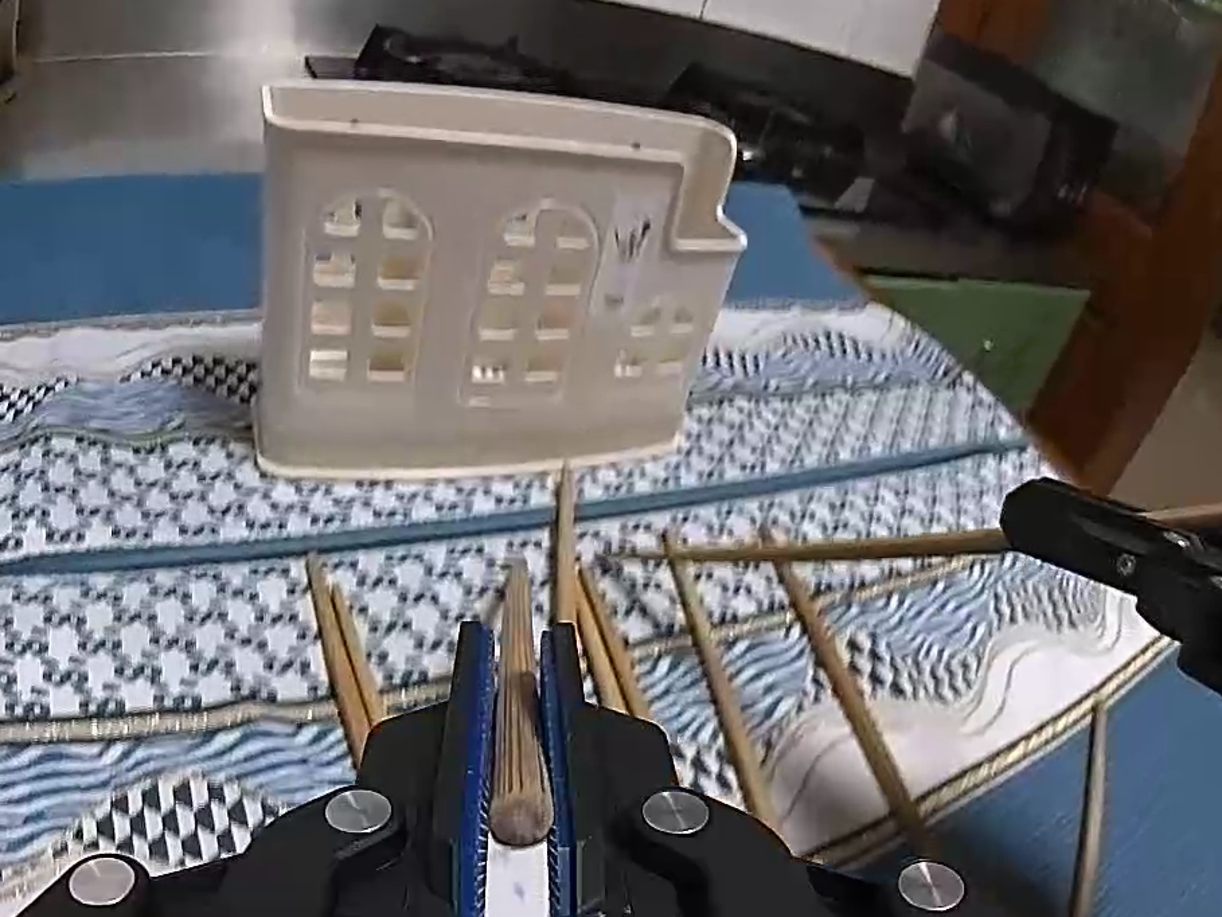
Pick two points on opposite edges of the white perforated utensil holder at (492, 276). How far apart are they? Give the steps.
True size ≈ 15.4 cm
Opposite edges: (496, 469), (506, 93)
Apparent size = √((506 − 496)² + (469 − 93)²) = 376 px
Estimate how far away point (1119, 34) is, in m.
1.00
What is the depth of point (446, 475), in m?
0.34
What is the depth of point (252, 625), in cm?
26.5
